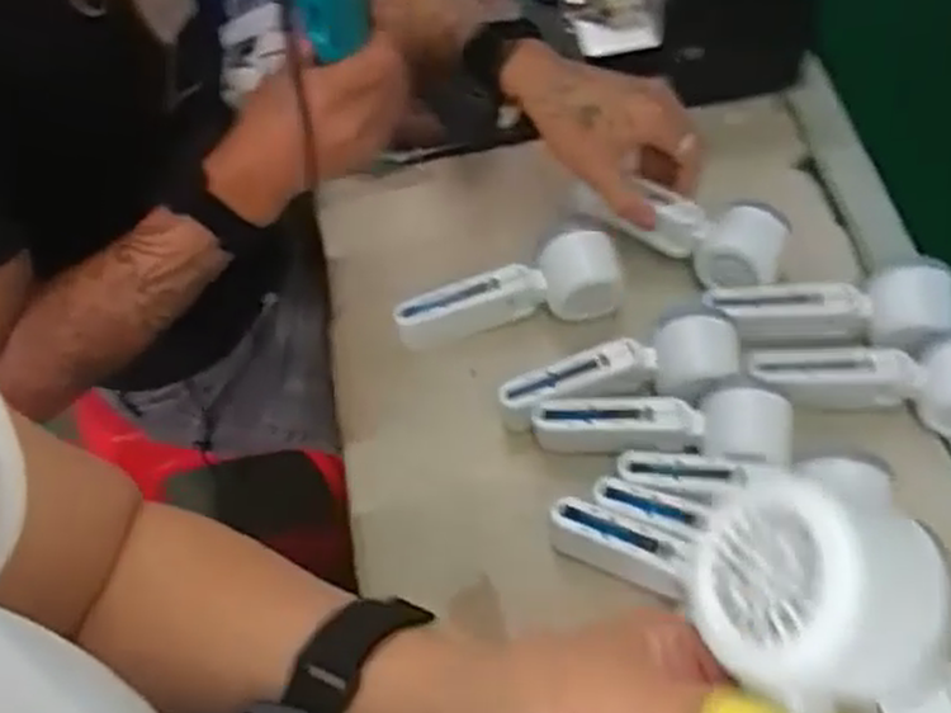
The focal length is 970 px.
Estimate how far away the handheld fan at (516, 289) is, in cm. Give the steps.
Edge pixels: (394, 309), (622, 268)
Physical span ≈ 17.2 cm
Span in the image = √((622 − 394)² + (309 − 268)²) = 232 px
Distance = focal length × physical span ÷ span in the image = 970 × 17.2 ÷ 232 = 71.9 cm
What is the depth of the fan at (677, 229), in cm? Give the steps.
Edge pixels: (573, 201), (785, 244)
Physical span ≈ 16.3 cm
Span in the image = √((785 − 573)² + (244 − 201)²) = 216 px
Distance = focal length × physical span ÷ span in the image = 970 × 16.3 ÷ 216 = 73.2 cm
